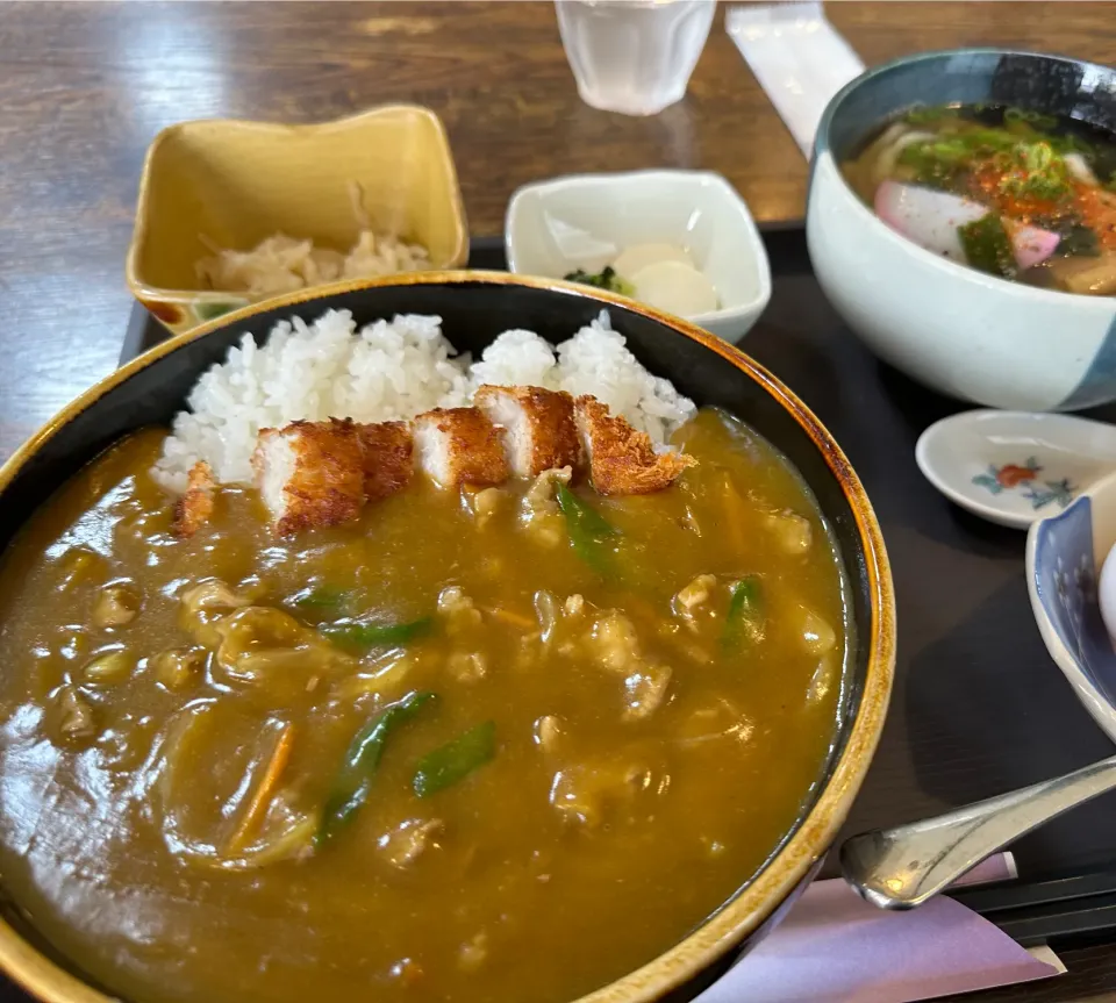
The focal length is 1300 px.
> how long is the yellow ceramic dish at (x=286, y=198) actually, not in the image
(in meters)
about 0.105 meters
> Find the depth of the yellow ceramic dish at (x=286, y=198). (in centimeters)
about 42.9 centimeters
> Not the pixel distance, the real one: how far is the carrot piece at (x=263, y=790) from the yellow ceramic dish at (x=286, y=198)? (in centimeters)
about 22.5 centimeters
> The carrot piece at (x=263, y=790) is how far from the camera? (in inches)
about 10.8 inches
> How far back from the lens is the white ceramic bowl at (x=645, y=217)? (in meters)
about 0.433 meters
